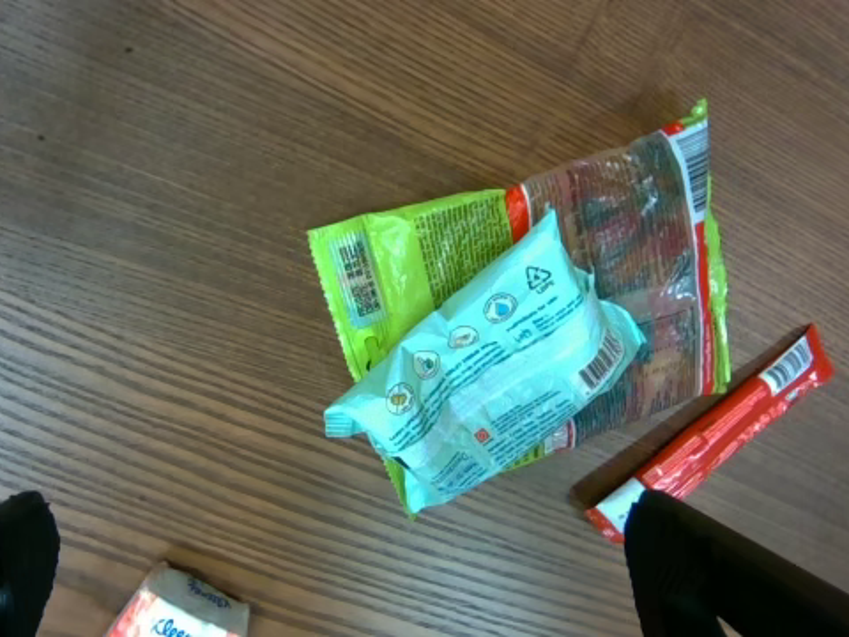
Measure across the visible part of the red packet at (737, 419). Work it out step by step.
Actual size ≈ 15.2 cm
Edges: (602, 532), (823, 349)
Size in pixels = sqrt((823 - 602)^2 + (532 - 349)^2) = 287 px
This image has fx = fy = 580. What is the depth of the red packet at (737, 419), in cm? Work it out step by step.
Distance from the camera = focal length * actual size / size in pixels = 580 * 15.2 / 287 = 30.7 cm
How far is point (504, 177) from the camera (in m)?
0.247
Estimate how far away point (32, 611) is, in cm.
8.8
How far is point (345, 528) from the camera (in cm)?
28.1
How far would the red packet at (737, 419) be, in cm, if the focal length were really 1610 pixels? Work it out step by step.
Distance from the camera = focal length * actual size / size in pixels = 1610 * 15.2 / 287 = 85.3 cm
